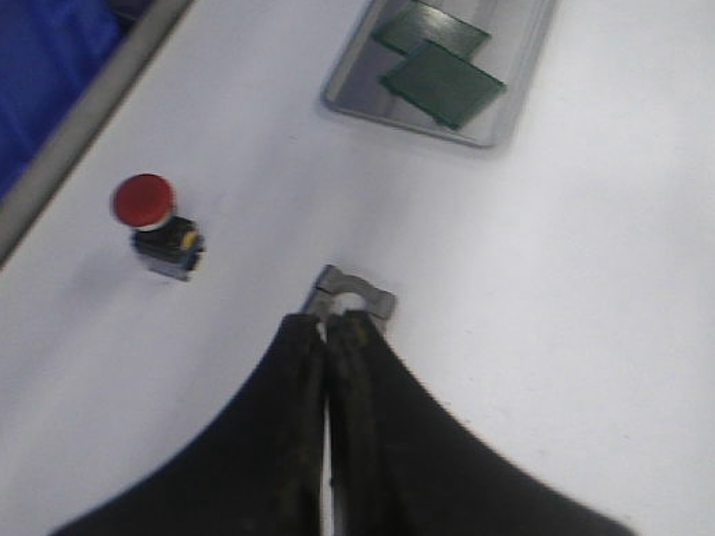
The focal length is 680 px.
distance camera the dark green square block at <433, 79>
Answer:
54.7 cm
